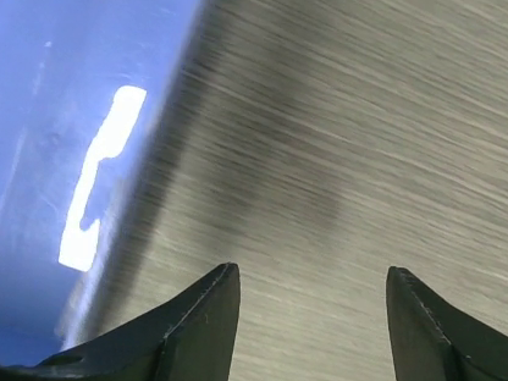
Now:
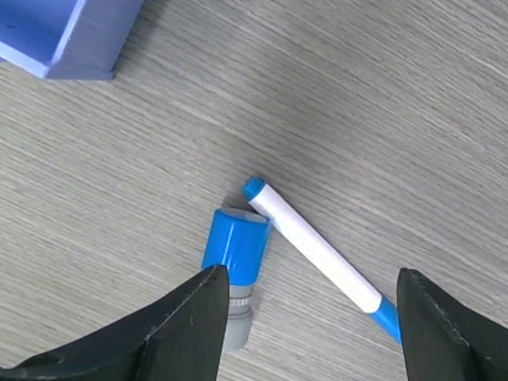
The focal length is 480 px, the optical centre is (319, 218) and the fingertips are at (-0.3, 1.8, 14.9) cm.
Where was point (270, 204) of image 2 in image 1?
out of view
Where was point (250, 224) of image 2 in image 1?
out of view
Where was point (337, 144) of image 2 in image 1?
[341, 376]
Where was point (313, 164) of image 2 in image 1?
out of view
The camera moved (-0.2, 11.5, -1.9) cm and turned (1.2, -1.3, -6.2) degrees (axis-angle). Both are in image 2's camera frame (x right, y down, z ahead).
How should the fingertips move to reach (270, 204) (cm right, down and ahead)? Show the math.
Match in image 1: out of view, so can't triangulate
Depth ≈ 23.2 cm
Right of the camera = (x - centre x) * depth / focal length = (270 - 319) * 23.2 / 480 = -2.4 cm
Down from the camera = (y - centre y) * depth / focal length = (204 - 218) * 23.2 / 480 = -0.7 cm
From the fingertips = (right, down, depth) - fingertips = (-2.4, -0.7, 23.2) - (-0.3, 1.8, 14.9) = (-2.1, -2.5, 8.3) cm
Would closing now pinch that exact spot? no
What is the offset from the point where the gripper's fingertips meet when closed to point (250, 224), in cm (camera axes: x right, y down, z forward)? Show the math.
Match in image 1: out of view, so can't triangulate
Depth ≈ 21.7 cm
Right of the camera = (x - centre x) * depth / focal length = (250 - 319) * 21.7 / 480 = -3.1 cm
Down from the camera = (y - centre y) * depth / focal length = (224 - 218) * 21.7 / 480 = 0.3 cm
From the fingertips = (right, down, depth) - fingertips = (-3.1, 0.3, 21.7) - (-0.3, 1.8, 14.9) = (-2.8, -1.5, 6.8) cm
Would closing now pinch that exact spot? no
